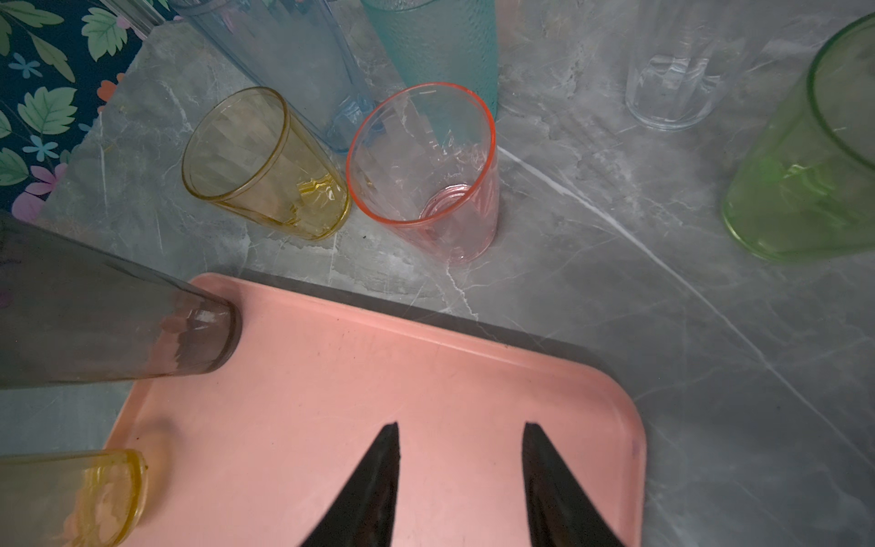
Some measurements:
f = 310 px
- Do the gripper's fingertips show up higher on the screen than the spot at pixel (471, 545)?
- Yes.
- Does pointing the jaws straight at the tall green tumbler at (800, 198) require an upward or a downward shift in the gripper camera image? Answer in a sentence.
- Going by the hand-eye camera, the hand must shift toward the tall green tumbler at (800, 198) up.
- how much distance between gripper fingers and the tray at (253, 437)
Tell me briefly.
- Distance from the fingertips to the tray at (253, 437): 21.5 cm.
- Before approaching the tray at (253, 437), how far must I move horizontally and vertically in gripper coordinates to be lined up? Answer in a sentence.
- In the end effector's frame, pointing the fingers straight at the tray at (253, 437) calls for a shift of 15.0 cm left and 12.5 cm down.
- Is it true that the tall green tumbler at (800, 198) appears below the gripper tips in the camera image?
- No.
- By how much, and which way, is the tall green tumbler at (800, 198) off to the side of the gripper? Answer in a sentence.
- Measured left/right from the fingertips, the tall green tumbler at (800, 198) sits 15.5 cm right.
